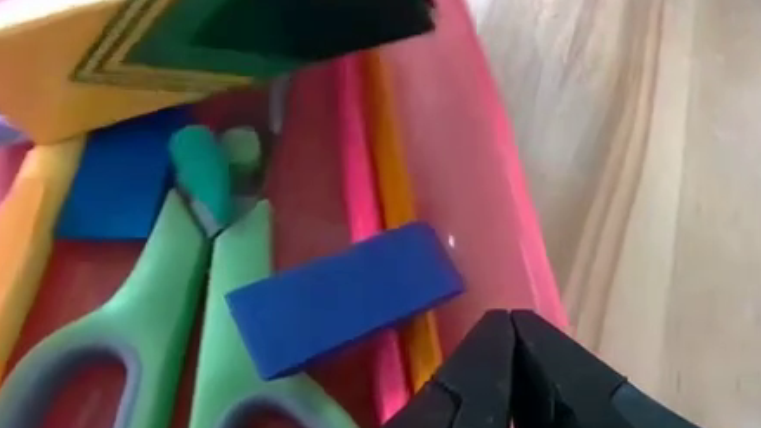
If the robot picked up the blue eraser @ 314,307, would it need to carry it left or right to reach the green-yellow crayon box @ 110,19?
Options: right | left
left
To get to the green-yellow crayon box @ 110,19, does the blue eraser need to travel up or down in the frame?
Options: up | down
up
